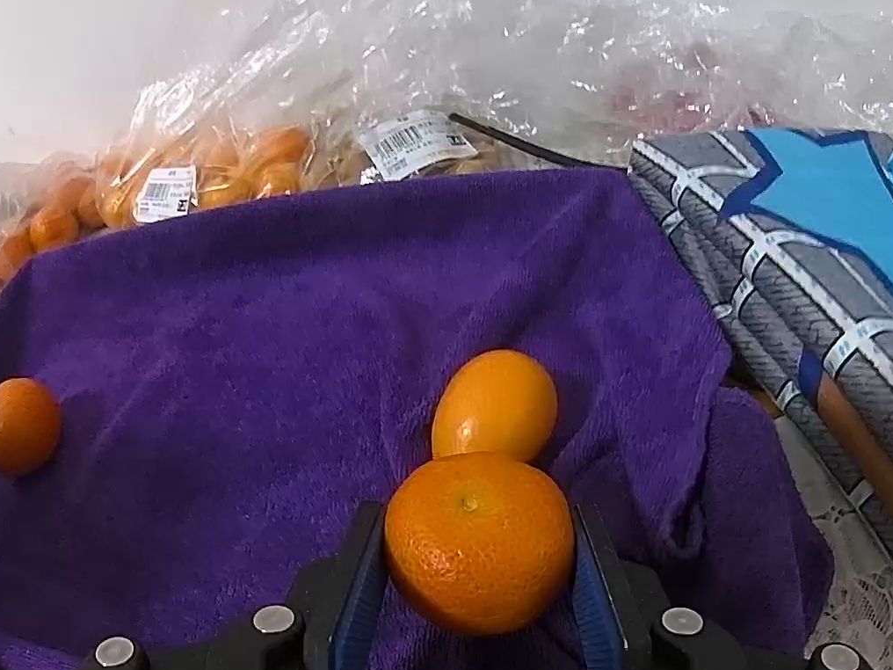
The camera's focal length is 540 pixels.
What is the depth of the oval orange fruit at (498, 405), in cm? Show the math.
Physical size ≈ 3.2 cm
Edges: (438, 403), (557, 407)
Size in pixels = √((557 − 438)² + (407 − 403)²) = 119 px
Depth = focal length × physical size / size in pixels = 540 × 3.2 / 119 = 14.5 cm
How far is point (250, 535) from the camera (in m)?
0.15
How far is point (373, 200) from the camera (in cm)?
22.1
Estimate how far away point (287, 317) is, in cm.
21.3
